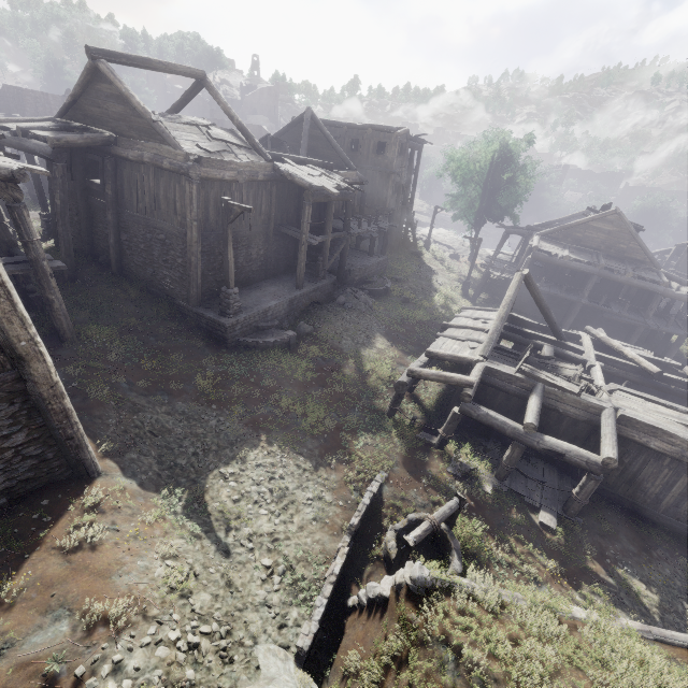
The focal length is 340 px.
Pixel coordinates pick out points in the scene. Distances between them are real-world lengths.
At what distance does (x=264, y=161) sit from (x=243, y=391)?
11.1m

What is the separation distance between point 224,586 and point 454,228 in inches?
2841

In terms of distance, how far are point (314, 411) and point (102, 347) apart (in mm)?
7781

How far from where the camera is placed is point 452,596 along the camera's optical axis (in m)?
5.81

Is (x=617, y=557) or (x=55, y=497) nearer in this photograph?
(x=55, y=497)

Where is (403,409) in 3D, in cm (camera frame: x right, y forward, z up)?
(262, 1509, -285)

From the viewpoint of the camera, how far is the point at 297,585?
820 centimetres

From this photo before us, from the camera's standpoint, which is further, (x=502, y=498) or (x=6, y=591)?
(x=502, y=498)

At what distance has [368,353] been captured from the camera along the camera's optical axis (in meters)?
18.1

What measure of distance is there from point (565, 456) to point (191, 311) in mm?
15339

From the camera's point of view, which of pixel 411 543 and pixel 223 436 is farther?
pixel 223 436

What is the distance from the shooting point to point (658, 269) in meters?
25.0

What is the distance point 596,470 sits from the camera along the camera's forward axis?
10.7 metres

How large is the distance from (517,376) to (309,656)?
36.3 feet

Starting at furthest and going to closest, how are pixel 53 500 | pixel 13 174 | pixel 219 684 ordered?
pixel 13 174, pixel 53 500, pixel 219 684

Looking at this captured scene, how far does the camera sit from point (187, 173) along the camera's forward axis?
13.1 m

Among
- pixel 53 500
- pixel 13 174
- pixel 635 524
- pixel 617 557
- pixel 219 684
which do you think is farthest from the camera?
pixel 635 524

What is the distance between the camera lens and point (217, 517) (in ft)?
29.8

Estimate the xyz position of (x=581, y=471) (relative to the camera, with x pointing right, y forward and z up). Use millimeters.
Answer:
(8990, 13047, -4831)

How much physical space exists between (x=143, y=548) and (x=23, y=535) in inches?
78.8

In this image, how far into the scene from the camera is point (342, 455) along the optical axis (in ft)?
39.0

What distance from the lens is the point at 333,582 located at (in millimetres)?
7598

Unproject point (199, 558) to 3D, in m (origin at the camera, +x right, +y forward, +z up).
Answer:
(-3.22, 7.66, -4.77)
